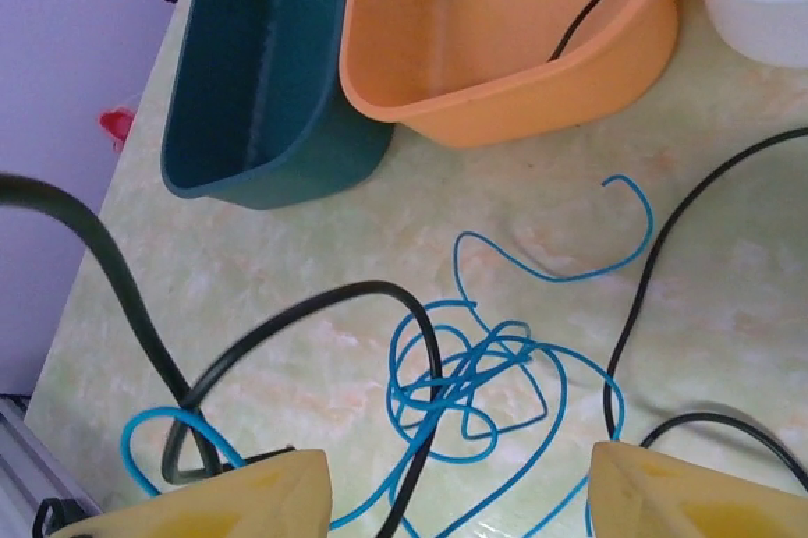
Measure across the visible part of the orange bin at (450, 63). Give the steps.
Actual size ≈ 16.1 cm
Opposite edges: (344, 36), (676, 36)
Apparent size = 676 - 344 = 332 px
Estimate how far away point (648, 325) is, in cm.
22.5
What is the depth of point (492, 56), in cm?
30.4
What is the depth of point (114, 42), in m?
0.605
